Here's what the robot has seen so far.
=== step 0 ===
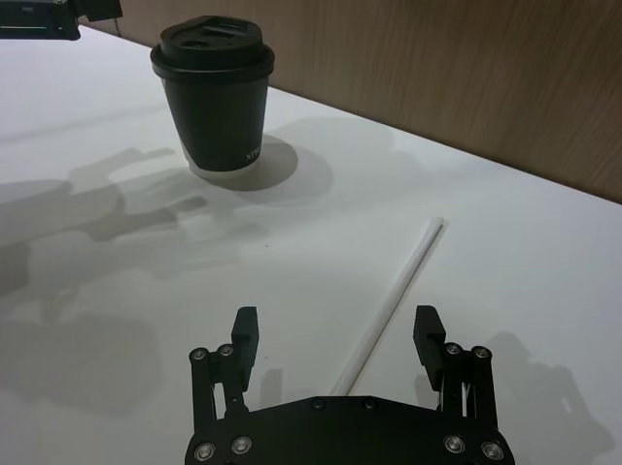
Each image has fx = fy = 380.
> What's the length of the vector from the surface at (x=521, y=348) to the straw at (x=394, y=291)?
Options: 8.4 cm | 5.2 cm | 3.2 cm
8.4 cm
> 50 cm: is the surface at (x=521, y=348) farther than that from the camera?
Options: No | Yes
No
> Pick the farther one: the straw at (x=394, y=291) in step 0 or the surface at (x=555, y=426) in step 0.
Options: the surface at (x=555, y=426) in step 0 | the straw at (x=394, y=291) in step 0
the straw at (x=394, y=291) in step 0
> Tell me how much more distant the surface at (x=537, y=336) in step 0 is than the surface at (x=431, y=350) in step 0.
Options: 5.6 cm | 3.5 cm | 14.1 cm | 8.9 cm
8.9 cm
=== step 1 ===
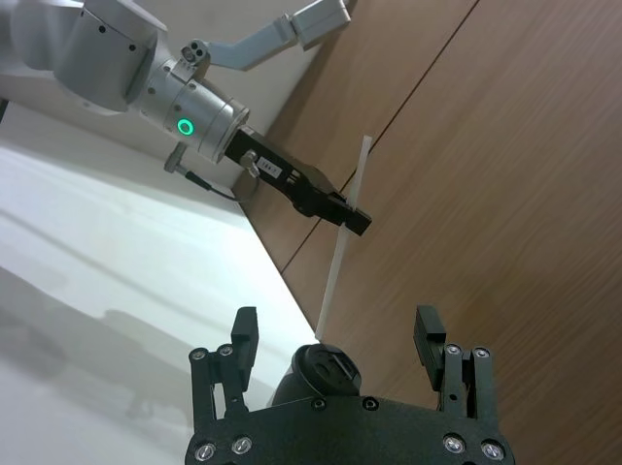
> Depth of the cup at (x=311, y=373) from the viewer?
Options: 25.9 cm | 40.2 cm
40.2 cm
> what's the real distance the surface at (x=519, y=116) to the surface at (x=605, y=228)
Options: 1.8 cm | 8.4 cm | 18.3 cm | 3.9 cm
18.3 cm
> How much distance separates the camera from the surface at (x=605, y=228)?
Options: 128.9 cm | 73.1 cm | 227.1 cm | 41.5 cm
41.5 cm
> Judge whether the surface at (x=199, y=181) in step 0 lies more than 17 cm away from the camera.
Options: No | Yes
Yes
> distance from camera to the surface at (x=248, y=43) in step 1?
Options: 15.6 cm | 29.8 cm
29.8 cm
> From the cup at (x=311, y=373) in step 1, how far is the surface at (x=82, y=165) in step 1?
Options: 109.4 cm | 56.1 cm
56.1 cm
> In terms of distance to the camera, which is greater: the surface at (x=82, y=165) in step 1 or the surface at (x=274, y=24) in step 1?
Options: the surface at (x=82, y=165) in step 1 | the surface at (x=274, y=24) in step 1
the surface at (x=82, y=165) in step 1
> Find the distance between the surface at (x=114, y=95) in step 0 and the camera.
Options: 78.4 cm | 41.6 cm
41.6 cm
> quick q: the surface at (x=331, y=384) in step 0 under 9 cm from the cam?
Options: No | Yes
No
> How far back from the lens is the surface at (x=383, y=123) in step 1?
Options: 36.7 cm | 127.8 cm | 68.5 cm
68.5 cm
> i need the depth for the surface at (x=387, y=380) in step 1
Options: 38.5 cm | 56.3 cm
56.3 cm
